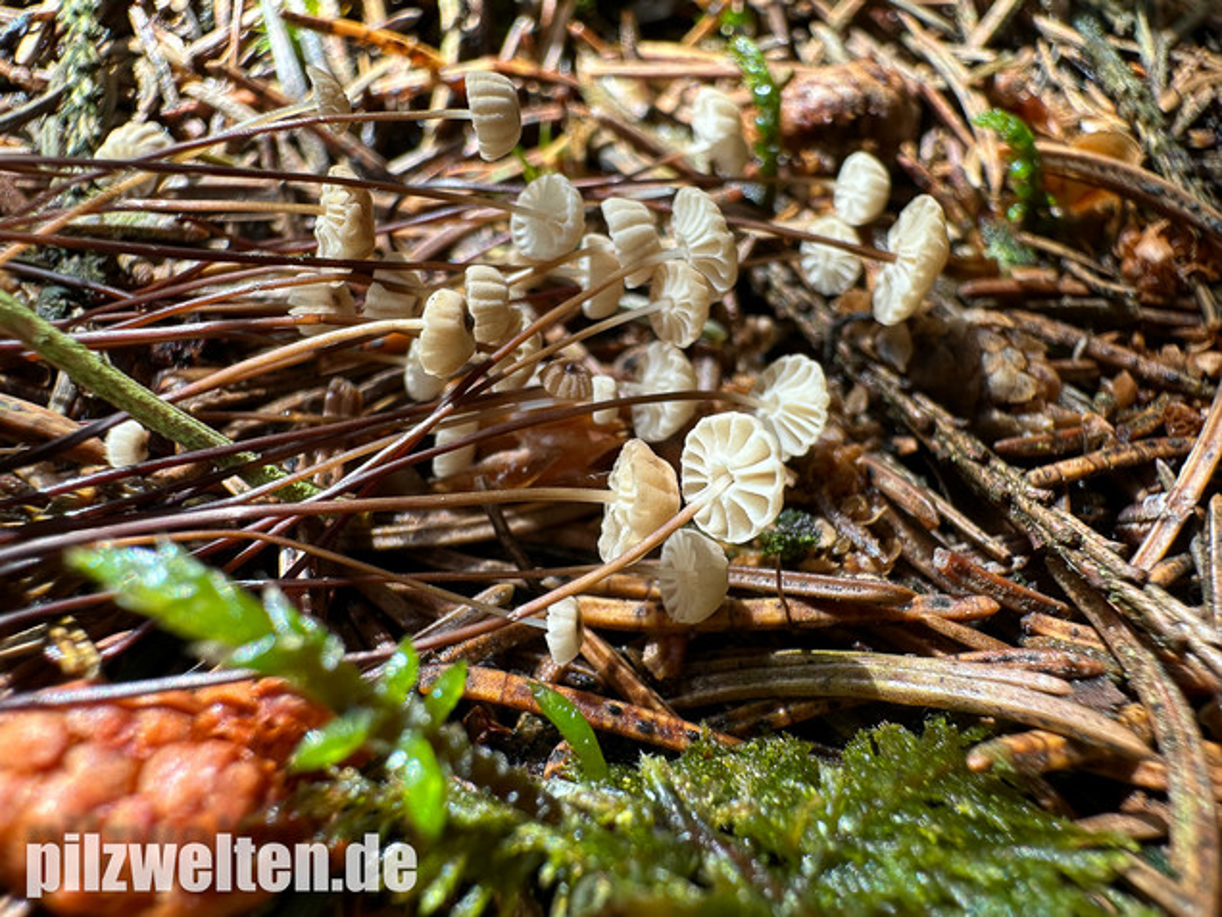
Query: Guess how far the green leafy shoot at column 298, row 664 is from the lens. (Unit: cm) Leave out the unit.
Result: 4.3
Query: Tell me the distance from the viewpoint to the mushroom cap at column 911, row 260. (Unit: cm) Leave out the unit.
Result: 6.8
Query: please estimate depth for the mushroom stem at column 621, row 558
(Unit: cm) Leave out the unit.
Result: 5.5
